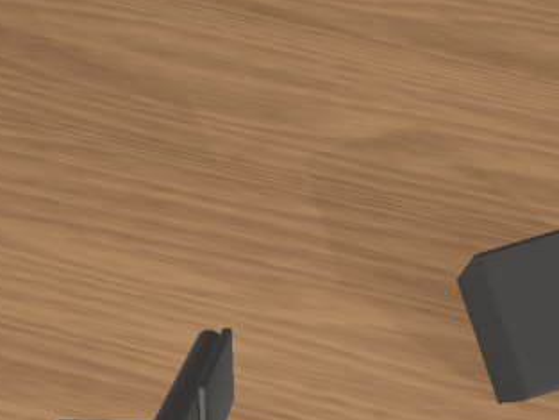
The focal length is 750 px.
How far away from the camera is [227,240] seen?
9.98 inches

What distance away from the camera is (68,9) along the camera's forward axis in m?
0.283

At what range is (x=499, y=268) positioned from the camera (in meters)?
0.200

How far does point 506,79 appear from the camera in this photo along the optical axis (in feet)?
0.850

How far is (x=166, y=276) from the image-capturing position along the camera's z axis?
25.2cm

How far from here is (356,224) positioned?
0.251 m

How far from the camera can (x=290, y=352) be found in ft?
0.791

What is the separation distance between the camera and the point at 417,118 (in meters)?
0.258
